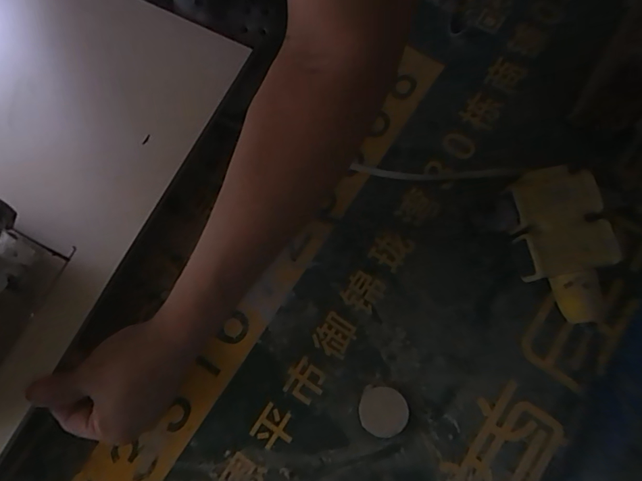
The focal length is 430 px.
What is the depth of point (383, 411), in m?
0.35
